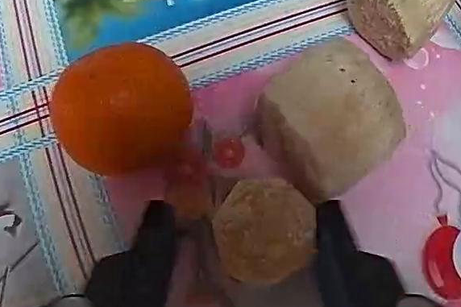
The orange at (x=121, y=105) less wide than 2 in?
yes
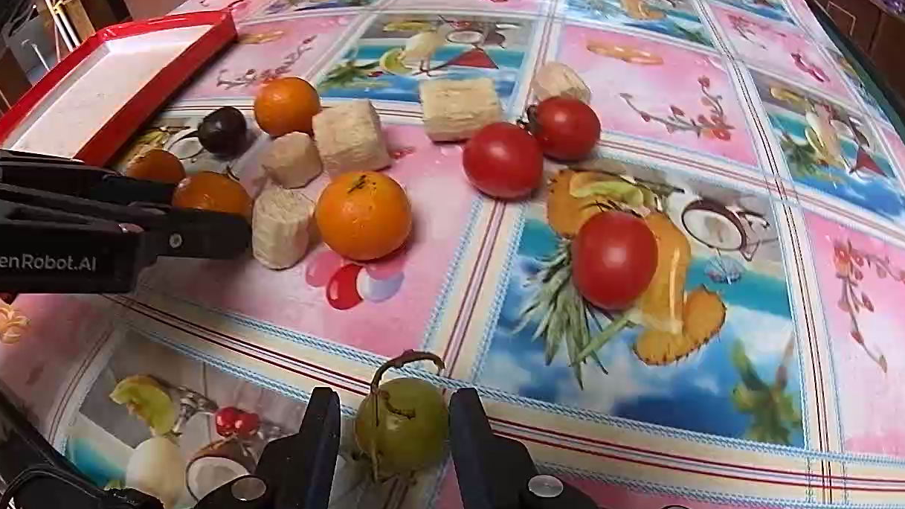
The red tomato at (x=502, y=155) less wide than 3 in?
yes
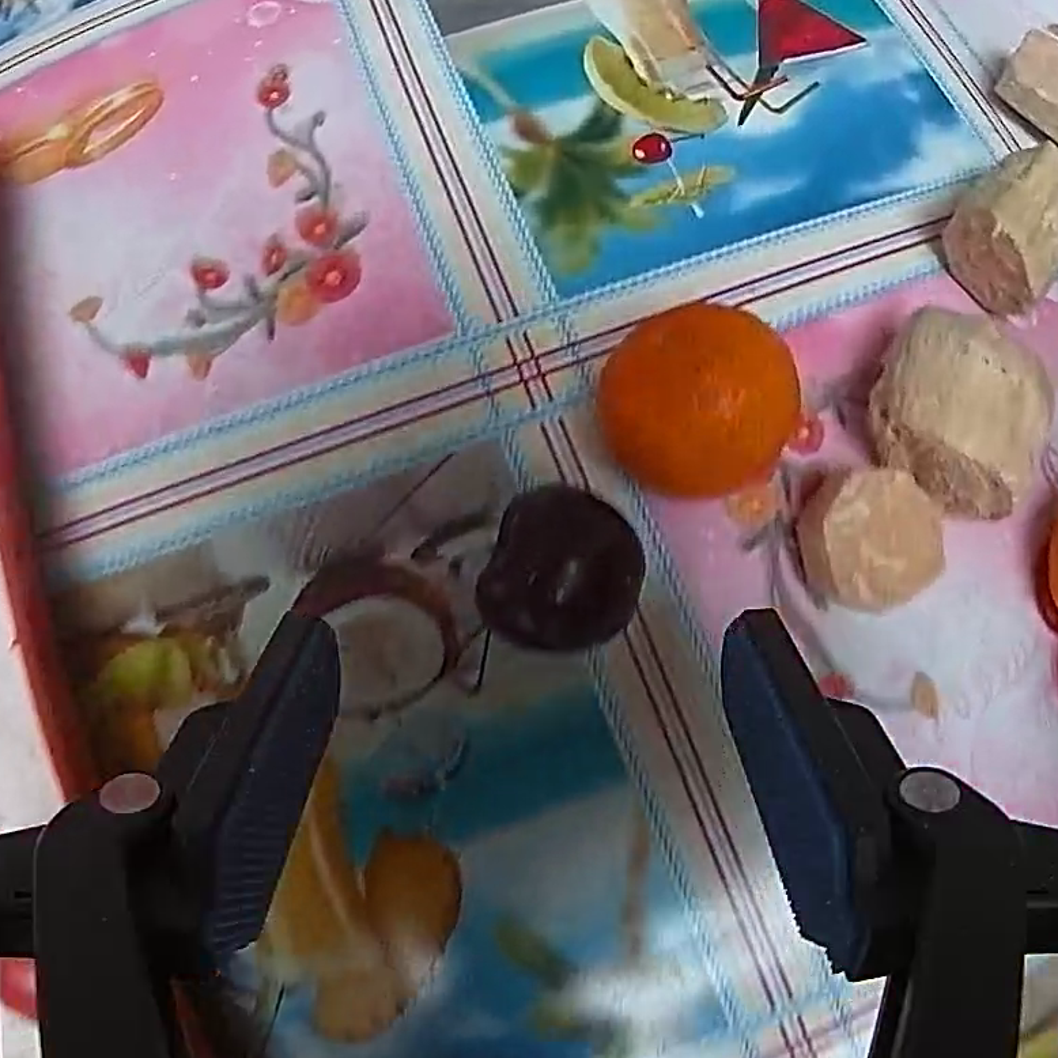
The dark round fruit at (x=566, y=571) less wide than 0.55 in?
no
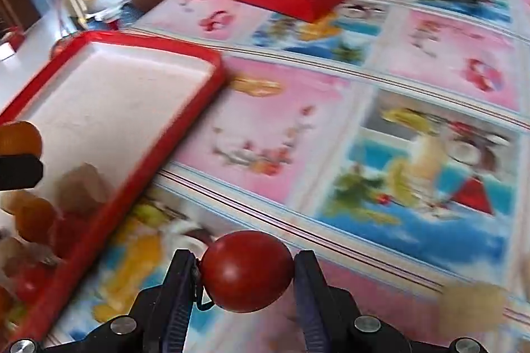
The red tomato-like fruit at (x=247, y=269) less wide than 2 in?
yes
